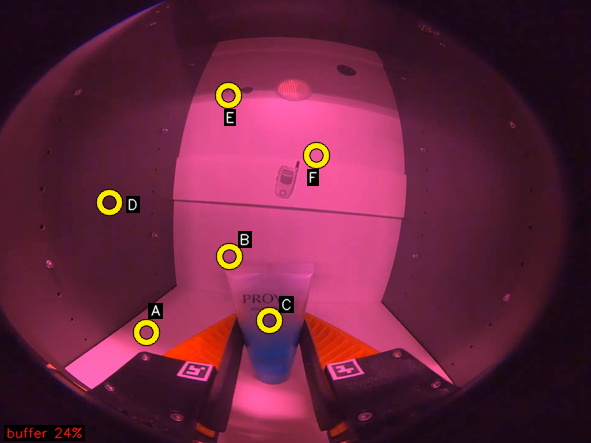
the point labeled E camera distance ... 9.6 inches
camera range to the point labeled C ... 4.0 inches
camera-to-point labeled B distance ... 10.3 inches
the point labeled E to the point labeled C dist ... 13.2 inches
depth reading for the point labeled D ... 5.5 inches
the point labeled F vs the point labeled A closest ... The point labeled A
